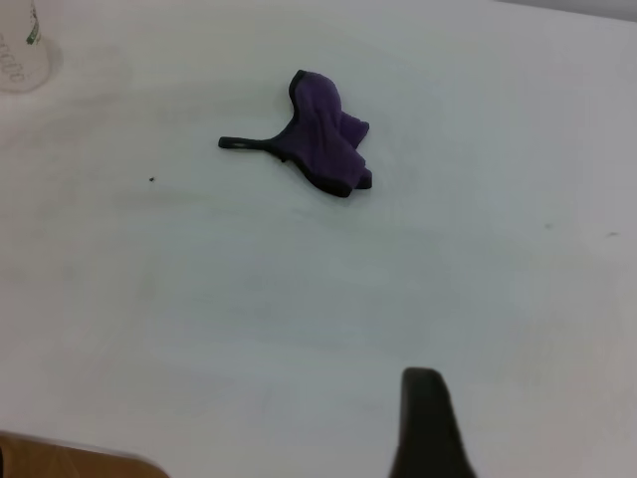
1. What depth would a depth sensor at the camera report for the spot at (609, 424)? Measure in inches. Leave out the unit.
18.5
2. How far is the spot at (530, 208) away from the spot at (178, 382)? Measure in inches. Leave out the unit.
13.9
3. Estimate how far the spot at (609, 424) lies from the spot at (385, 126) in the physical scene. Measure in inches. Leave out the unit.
13.2
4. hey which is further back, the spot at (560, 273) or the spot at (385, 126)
spot at (385, 126)
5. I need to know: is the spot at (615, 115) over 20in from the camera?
yes
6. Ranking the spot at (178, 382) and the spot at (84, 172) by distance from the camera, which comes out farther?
spot at (84, 172)
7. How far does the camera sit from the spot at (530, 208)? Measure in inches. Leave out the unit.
22.5
